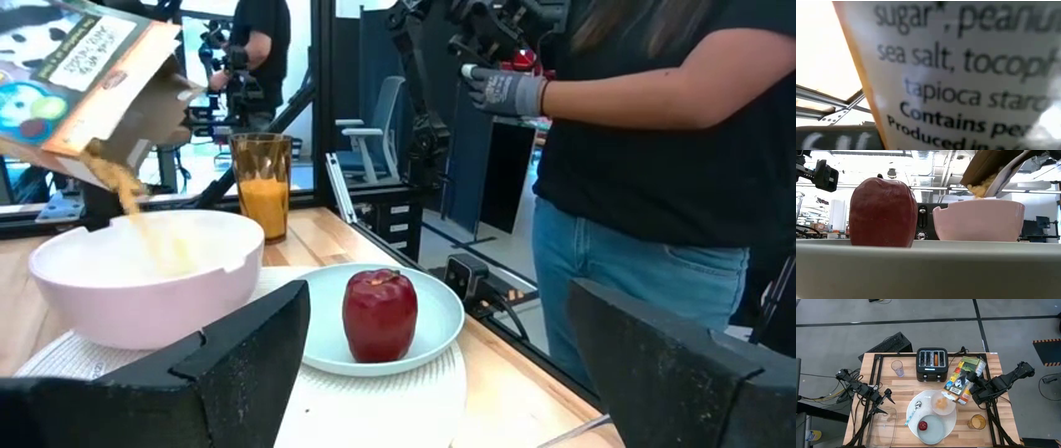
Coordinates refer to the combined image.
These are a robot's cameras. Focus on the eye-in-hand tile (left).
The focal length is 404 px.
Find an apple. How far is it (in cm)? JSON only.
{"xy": [379, 312], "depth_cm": 32.5}
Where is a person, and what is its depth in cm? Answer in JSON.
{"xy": [647, 138], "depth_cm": 57.0}
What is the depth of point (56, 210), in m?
0.623
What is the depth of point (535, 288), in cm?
260.8
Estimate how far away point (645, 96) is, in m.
0.505
